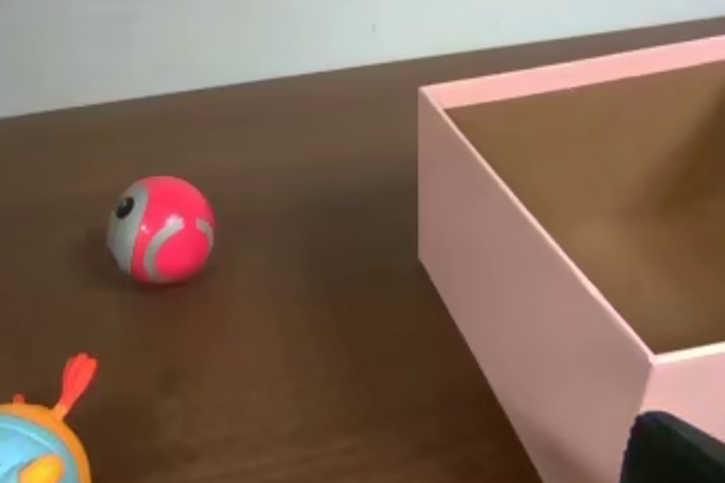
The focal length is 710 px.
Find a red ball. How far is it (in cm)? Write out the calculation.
Location: (164, 214)
Edge pixels: (107, 229), (214, 229)
Span in the image = 214 − 107 = 107 px
Physical span ≈ 5.8 cm
Distance = focal length × physical span / span in the image = 710 × 5.8 / 107 = 38.5 cm
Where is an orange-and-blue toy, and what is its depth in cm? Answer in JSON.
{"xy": [18, 460], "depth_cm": 24.9}
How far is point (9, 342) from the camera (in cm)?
37.5
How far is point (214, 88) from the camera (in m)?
0.628
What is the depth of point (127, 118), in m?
0.596
